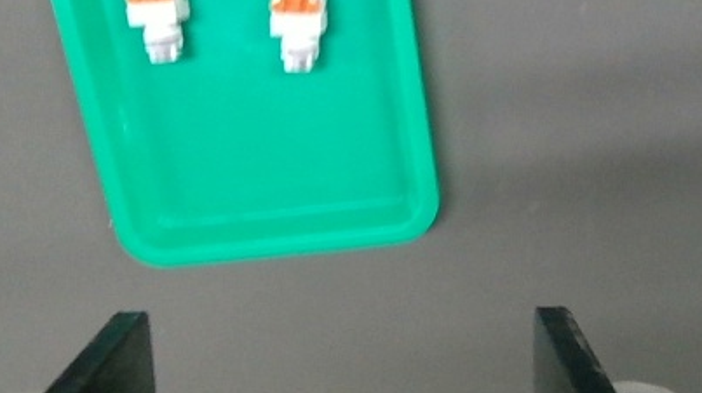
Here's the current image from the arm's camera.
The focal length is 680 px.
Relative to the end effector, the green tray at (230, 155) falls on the left.
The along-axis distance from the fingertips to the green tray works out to 38.7 cm.
